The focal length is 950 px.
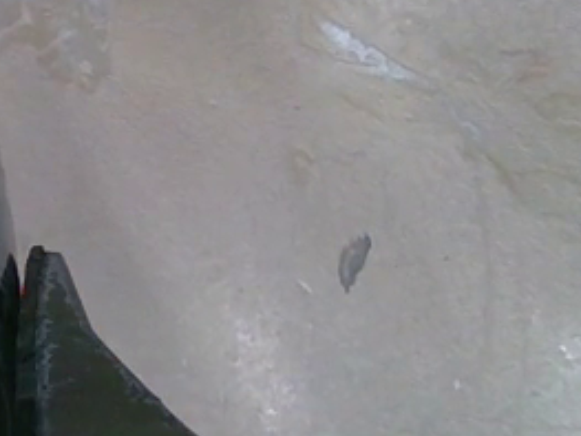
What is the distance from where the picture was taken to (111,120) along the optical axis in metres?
0.249

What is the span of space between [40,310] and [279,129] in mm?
136

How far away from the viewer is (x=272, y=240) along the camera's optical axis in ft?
0.808

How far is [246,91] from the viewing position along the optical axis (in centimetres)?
23.8

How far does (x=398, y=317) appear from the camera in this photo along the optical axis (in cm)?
24.4

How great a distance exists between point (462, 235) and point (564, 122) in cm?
3.3

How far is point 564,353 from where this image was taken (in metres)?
0.237

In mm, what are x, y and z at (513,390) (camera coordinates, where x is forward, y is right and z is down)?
(241, 48, 39)

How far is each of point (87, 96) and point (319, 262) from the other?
73 mm

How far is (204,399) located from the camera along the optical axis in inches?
10.28

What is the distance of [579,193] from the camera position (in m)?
0.227

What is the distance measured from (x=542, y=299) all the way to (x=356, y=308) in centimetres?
4.1

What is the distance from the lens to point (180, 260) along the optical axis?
0.253 meters

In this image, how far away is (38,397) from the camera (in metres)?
0.087

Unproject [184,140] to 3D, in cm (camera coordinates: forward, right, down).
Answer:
(24.5, -2.7, -2.0)

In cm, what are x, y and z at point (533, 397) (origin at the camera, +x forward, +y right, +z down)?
(24.1, 5.3, 4.0)

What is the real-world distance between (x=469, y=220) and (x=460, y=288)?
0.016 metres
